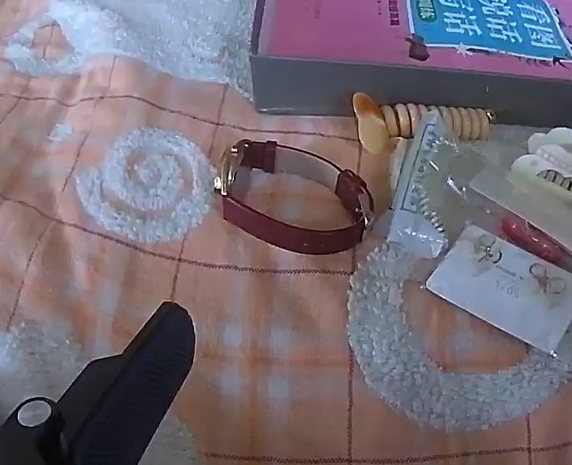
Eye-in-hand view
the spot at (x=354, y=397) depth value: 19.3 cm
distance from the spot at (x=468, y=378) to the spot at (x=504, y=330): 2.5 cm
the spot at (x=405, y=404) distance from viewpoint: 19.0 cm
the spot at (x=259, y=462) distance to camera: 18.5 cm
